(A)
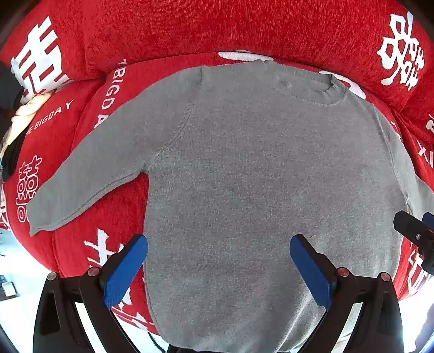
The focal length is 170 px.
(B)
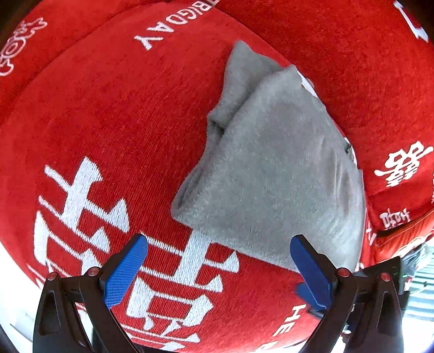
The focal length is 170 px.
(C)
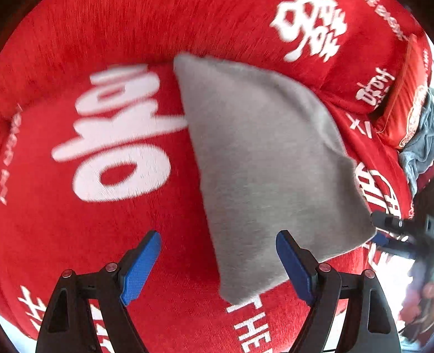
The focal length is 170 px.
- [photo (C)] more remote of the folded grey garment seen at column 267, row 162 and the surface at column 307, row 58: The surface at column 307, row 58.
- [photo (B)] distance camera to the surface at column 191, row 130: 15.2 centimetres.
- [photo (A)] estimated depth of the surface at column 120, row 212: 19.9 centimetres.
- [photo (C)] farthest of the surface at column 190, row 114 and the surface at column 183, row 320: The surface at column 190, row 114.
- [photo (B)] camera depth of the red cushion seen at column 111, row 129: 12.0 centimetres.
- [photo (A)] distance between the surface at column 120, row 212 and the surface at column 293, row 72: 35.0 centimetres.
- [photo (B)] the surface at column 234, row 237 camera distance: 14.6 centimetres.
